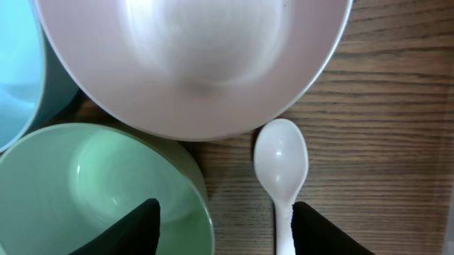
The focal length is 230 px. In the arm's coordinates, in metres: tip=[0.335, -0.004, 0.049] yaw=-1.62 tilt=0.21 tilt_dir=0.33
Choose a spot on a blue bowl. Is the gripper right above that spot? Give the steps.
Blue bowl: pixel (27, 103)
Spot straight below the gripper: (233, 157)
Error right in the image ≈ -0.136 m
Error up in the image ≈ 0.033 m
Image right, in the arm's axes = (cos(yaw), sin(yaw)) = (cos(-1.62), sin(-1.62)) = (-0.049, -0.999)
Image up, in the arm's axes = (-sin(yaw), cos(yaw)) = (0.999, -0.049)
Move = error right * image right + error up * image up = -0.136 * (-0.049, -0.999) + 0.033 * (0.999, -0.049) = (0.040, 0.134) m
Target = tip + move = (0.335, -0.004) + (0.040, 0.134) = (0.375, 0.130) m
Length of the move = sqrt(0.040^2 + 0.134^2) = 0.140 m
Lined up (within 0.02 m)? 0.140 >= 0.02, so no
